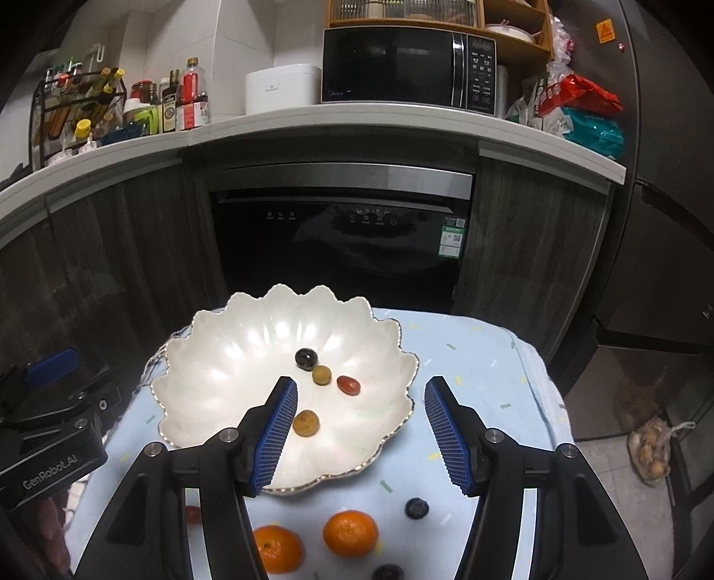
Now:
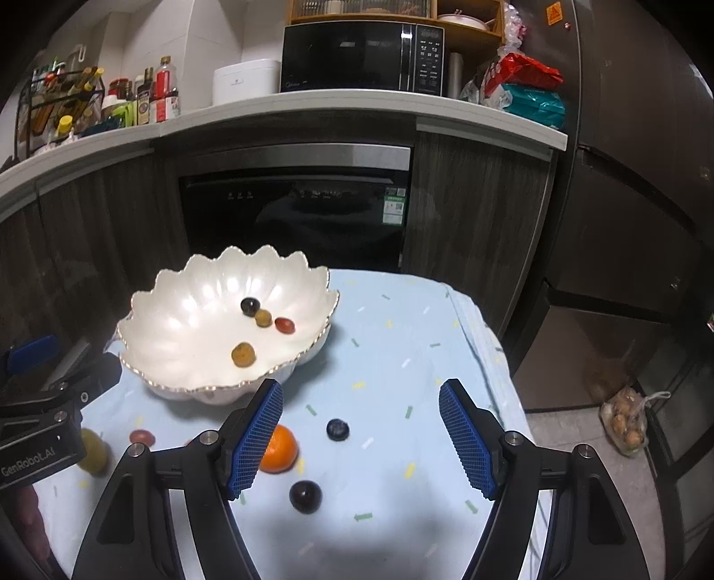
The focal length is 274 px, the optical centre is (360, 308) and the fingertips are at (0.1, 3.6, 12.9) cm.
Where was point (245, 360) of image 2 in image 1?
[309, 431]
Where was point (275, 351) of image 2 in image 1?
[342, 418]
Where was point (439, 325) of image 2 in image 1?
[508, 382]
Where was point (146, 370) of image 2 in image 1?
[186, 437]
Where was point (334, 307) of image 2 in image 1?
[413, 376]
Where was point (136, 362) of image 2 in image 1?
[175, 429]
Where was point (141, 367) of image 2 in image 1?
[181, 436]
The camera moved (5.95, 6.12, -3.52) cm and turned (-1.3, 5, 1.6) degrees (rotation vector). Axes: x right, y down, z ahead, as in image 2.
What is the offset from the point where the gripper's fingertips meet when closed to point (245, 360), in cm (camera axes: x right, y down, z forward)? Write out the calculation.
In image 1: (309, 431)
Lens distortion: too large to triangulate
Depth by eye ≈ 28.3 cm
Right of the camera ≈ -12.9 cm
Down from the camera ≈ 5.8 cm
Offset = (right, down, depth) - fingertips = (-12.9, 5.8, 28.3) - (0.1, 3.6, 12.9) = (-13.0, 2.2, 15.4) cm
Would closing now pinch that exact spot? no
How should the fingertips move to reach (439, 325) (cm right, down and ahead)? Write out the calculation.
In image 1: (508, 382)
Lens distortion: too large to triangulate
Depth by eye ≈ 36.9 cm
Right of the camera ≈ 11.0 cm
Down from the camera ≈ 2.4 cm
Offset = (right, down, depth) - fingertips = (11.0, 2.4, 36.9) - (0.1, 3.6, 12.9) = (10.9, -1.2, 24.0) cm
Would closing now pinch that exact spot? no
